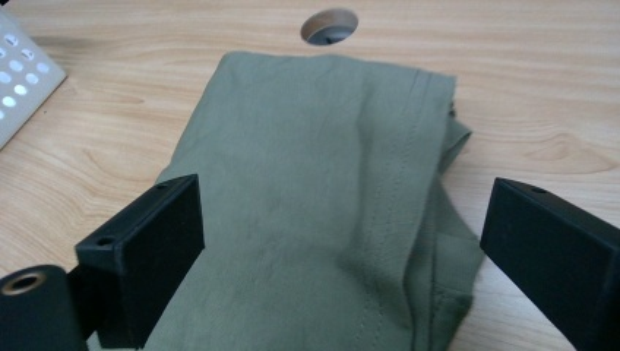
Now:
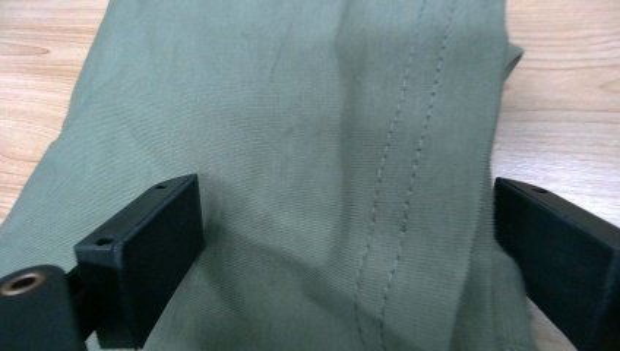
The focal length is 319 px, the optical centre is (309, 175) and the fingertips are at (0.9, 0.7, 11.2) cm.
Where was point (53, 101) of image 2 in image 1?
[147, 138]
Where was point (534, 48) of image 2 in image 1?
[486, 127]
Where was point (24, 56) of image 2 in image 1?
[123, 103]
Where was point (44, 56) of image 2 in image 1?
[140, 104]
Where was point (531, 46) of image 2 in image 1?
[484, 125]
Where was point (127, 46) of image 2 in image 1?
[224, 110]
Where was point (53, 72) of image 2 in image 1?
[147, 117]
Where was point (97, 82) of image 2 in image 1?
[202, 132]
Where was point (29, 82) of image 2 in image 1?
[129, 123]
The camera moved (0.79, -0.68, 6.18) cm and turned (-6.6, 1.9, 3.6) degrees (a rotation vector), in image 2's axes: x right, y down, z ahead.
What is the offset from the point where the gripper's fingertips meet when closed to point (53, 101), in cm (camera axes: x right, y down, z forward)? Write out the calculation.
In image 1: (147, 138)
Lens distortion: small
Corrected for the turn = (147, 138) rotated by (6.6, -1.9, -3.6) degrees = (127, 110)
Disparity in x = 127 - 53 = 74 px
Pixels from centre = 127 - 309 = -182 px
Depth = (focal length * move right - pixels from centre * move ahead) / disparity = (319 * 0.79 - (-182) * 6.18) / 74 = (252.01 - (-1124.76)) / 74 = 1376.77 / 74 = 18.6 cm
Right of the camera ≈ -15.1 cm
Down from the camera ≈ -4.3 cm
Offset = (right, down, depth) - fingertips = (-15.1, -4.3, 18.6) - (0.9, 0.7, 11.2) = (-16.0, -5.0, 7.4) cm
Between the fingers? no
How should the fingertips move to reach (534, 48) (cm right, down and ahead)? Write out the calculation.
In image 1: (486, 127)
Lens distortion: small
Corrected for the turn = (486, 127) rotated by (6.6, -1.9, -3.6) degrees = (472, 79)
Disparity in x = 472 - 534 = -62 px
Pixels from centre = 472 - 309 = 163 px
Depth = (focal length * move right - pixels from centre * move ahead) / disparity = (319 * 0.79 - 163 * 6.18) / (-62) = (252.01 - 1007.34) / (-62) = -755.33 / (-62) = 12.2 cm
Right of the camera = (x - centre x) * depth / focal length = (534 - 309) * 12.2 / 319 = 8.6 cm
Down from the camera = (y - centre y) * depth / focal length = (48 - 175) * 12.2 / 319 = -4.9 cm
Offset = (right, down, depth) - fingertips = (8.6, -4.9, 12.2) - (0.9, 0.7, 11.2) = (7.7, -5.6, 1.0) cm
Between the fingers? no
